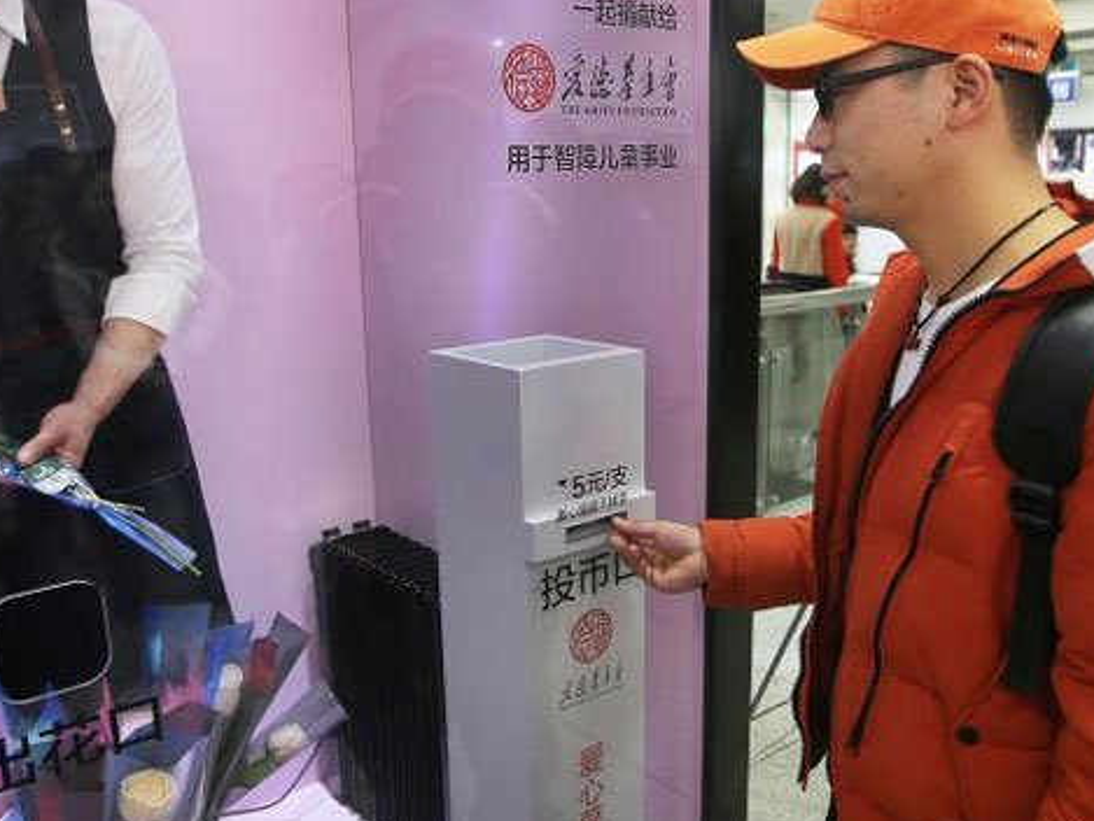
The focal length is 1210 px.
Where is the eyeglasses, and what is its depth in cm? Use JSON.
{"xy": [857, 78], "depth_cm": 96.1}
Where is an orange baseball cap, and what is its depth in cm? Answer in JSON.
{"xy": [920, 8], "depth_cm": 91.5}
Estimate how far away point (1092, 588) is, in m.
0.790
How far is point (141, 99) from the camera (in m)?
1.105
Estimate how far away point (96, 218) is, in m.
1.074
